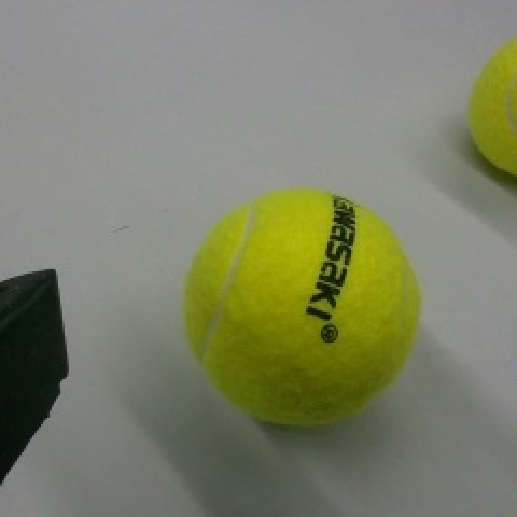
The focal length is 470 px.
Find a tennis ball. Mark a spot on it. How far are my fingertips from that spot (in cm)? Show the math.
Where the fingertips would meet: at (287, 294), depth ≈ 11.2 cm
Tennis ball: at (304, 294), depth ≈ 10.4 cm
Forward = object depth - fingertip depth = 10.4 - 11.2 = -0.8 cm
Right of the fingertips ≈ 0.3 cm
Down from the fingertips ≈ -0.1 cm
Straight-line distance = √(forward² + right² + down²) = √((-0.8)² + 0.3² + (-0.1)²) = 0.9 cm
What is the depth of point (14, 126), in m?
0.217
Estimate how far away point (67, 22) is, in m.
0.270
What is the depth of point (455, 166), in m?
0.225
